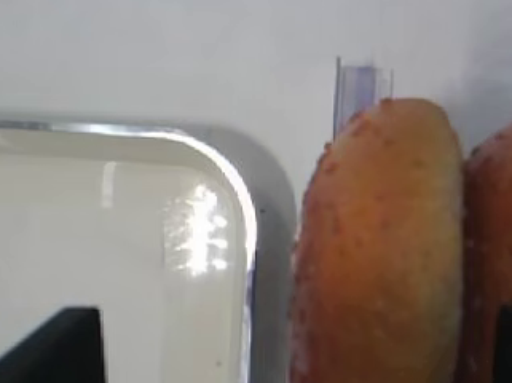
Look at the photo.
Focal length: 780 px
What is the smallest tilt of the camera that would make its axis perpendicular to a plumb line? approximately 79 deg
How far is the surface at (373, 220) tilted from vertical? approximately 49 deg
